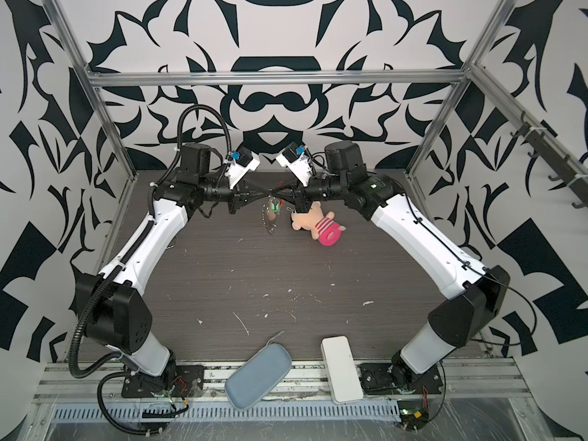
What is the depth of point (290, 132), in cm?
115.6
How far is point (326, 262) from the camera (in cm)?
98.0
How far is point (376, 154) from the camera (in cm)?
123.1
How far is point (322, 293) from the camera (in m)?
0.91
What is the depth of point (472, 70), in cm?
90.9
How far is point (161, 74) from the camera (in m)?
0.96
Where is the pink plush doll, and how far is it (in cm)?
(323, 229), 98.7 cm
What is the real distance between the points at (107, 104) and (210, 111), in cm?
64.1
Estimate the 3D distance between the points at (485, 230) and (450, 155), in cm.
29.9
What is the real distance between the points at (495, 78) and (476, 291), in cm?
73.5
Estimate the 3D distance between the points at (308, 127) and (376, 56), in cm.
32.3
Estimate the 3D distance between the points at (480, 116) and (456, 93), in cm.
13.3
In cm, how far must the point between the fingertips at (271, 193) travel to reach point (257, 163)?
10.7
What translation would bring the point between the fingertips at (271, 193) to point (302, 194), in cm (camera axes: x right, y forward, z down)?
6.3, -8.8, 0.6
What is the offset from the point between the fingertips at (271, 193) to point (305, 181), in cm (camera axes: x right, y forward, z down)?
7.2, -8.0, -2.4
